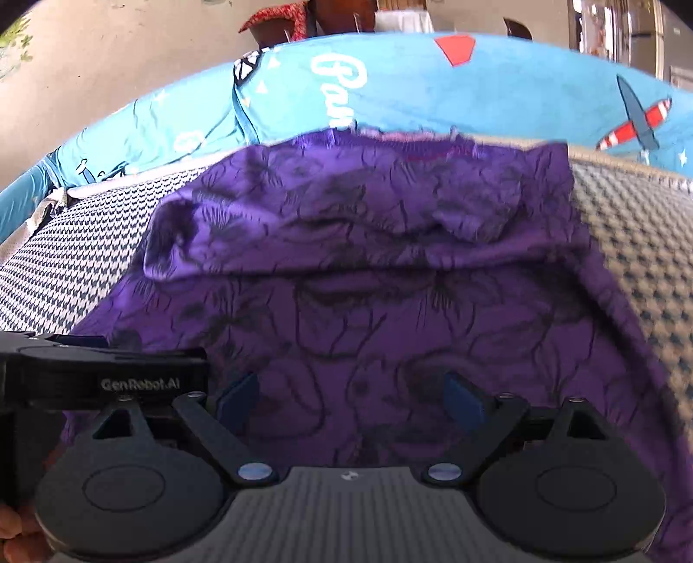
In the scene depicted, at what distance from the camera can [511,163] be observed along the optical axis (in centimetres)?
26.6

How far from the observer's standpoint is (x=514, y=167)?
26.3 centimetres

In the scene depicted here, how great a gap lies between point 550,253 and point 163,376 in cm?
23.2

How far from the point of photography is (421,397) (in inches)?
5.90

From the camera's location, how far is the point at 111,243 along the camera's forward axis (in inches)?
13.93

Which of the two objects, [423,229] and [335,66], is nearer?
[423,229]

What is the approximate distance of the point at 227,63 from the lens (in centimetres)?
40.9

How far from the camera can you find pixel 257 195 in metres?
0.293

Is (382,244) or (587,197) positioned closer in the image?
(382,244)

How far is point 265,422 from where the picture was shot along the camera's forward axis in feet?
0.498

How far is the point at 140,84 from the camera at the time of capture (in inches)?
39.63

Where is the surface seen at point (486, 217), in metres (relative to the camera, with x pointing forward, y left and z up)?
(0.202, -0.094, 0.057)

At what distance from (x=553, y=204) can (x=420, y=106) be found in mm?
258

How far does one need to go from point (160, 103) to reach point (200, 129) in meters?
0.125

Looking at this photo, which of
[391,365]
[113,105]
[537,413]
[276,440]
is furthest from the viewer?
[113,105]

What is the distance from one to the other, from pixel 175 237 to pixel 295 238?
119 mm

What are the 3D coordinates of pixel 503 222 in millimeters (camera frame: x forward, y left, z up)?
(197, -104, 53)

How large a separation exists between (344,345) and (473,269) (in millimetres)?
100

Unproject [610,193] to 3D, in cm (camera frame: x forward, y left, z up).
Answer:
(25.8, -29.2, 11.9)

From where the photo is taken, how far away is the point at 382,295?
0.203 m

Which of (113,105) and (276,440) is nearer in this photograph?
(276,440)

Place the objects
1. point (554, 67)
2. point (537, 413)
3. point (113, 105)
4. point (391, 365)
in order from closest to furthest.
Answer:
point (537, 413), point (391, 365), point (554, 67), point (113, 105)

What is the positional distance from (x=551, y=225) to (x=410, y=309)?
0.118 meters
